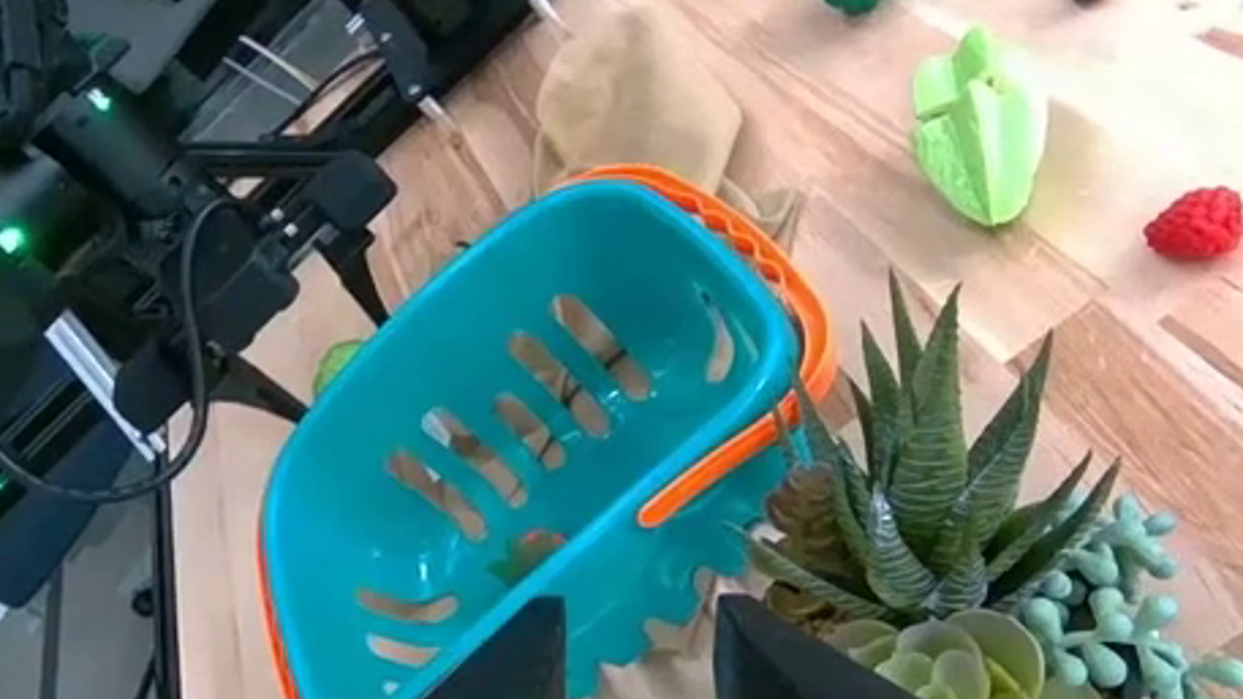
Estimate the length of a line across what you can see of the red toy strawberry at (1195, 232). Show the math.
True span ≈ 2.2 cm
Endpoints: (1195, 191), (1195, 259)
Span in pixels = 259 - 191 = 68 px
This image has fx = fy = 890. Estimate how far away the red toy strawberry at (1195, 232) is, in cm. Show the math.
Depth = focal length · true span / span in pixels = 890 · 2.2 / 68 = 28.8 cm
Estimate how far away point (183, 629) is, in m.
0.55
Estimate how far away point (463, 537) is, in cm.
43.0
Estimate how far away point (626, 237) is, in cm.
35.6
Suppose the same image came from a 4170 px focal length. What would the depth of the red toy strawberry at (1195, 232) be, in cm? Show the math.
Depth = focal length · true span / span in pixels = 4170 · 2.2 / 68 = 134.9 cm
